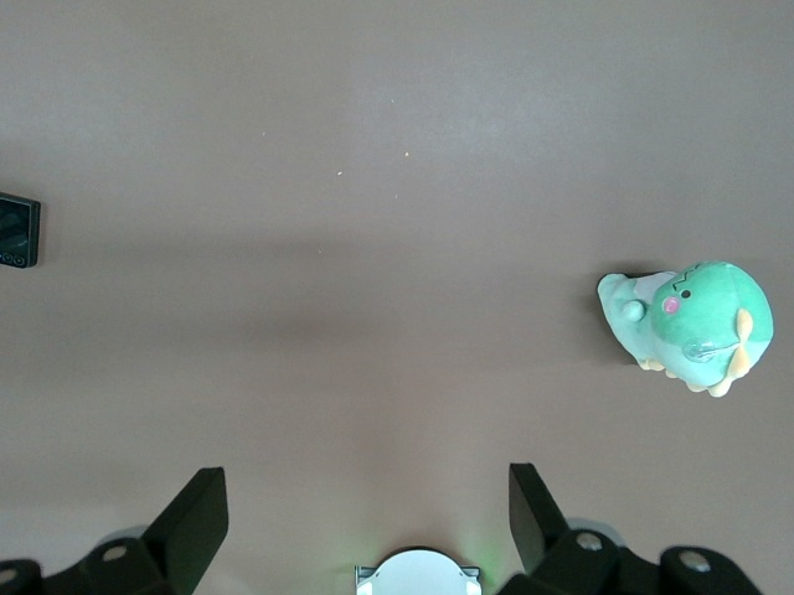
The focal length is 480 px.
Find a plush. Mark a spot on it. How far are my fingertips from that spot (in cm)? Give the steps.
Where the fingertips would meet: at (368, 474), depth: about 16.4 cm
Plush: at (696, 325), depth: about 44.7 cm
Ahead = object depth - fingertip depth = 44.7 - 16.4 = 28.3 cm
Right of the fingertips: about 28.9 cm
Down from the fingertips: about -3.5 cm
Straight-line distance = sqrt(ahead^2 + right^2 + down^2) = sqrt(28.3^2 + 28.9^2 + (-3.5)^2) = 40.6 cm
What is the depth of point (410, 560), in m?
0.696
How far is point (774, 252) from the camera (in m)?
0.593
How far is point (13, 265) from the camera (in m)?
0.585
